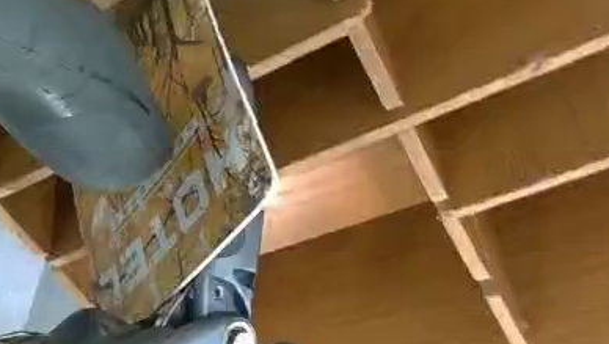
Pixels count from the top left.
[request] Camera-to-spot at pixel 311,291 range, in metres? Answer in JSON.
[reply] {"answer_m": 0.244}
[request] How far is the spot at pixel 277,294 from me, looking through this camera, in metres? Answer in JSON.
[reply] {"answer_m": 0.249}
[request] Distance of the spot at pixel 550,302 from camera < 0.1m? Answer in JSON.
[reply] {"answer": false}
